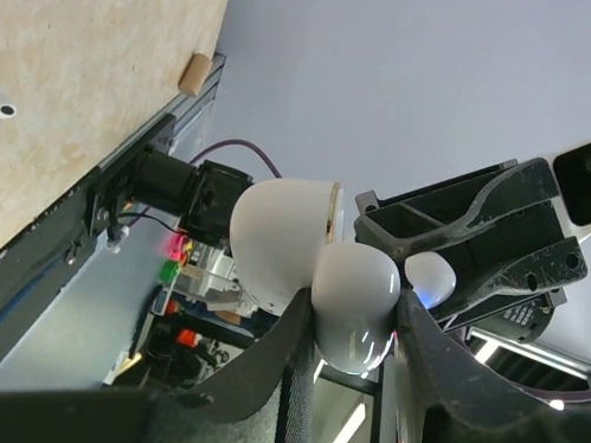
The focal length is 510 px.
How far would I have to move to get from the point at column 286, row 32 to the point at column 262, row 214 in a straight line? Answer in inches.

Roughly 27.8in.

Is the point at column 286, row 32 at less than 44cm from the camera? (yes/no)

No.

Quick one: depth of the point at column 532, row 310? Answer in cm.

Roughly 31.0cm.

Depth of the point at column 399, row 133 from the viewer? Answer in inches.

Roughly 32.8in.

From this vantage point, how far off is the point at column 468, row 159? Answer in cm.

Roughly 83.2cm.

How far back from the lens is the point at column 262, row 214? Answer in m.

Roughly 0.139m.

